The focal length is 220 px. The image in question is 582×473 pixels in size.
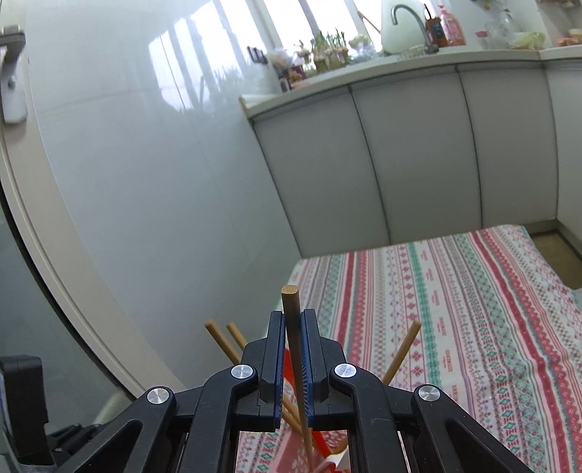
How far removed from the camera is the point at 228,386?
0.222 ft

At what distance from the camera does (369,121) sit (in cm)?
79.0

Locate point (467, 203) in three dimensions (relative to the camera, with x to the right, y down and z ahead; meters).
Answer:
(0.692, -0.152, 0.807)

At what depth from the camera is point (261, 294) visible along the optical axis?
752 mm

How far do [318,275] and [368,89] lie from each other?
0.662 metres

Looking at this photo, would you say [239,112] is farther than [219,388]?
Yes

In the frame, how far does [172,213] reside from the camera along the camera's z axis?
0.502 metres

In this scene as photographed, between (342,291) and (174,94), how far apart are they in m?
0.630

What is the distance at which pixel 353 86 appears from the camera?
74.4cm

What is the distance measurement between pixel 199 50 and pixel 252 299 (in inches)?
32.61

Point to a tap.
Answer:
(425, 34)

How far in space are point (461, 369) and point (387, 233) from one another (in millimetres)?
758

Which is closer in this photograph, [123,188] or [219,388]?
[219,388]

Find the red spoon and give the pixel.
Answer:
[288,370]

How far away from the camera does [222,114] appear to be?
71.4cm

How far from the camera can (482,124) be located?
658mm

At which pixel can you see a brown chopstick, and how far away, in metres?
[293,309], 0.112 metres

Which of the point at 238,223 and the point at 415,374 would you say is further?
the point at 238,223

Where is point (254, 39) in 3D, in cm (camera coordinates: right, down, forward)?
(-18.4, -107.6, 102.7)

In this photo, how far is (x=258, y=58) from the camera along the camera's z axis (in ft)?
3.365
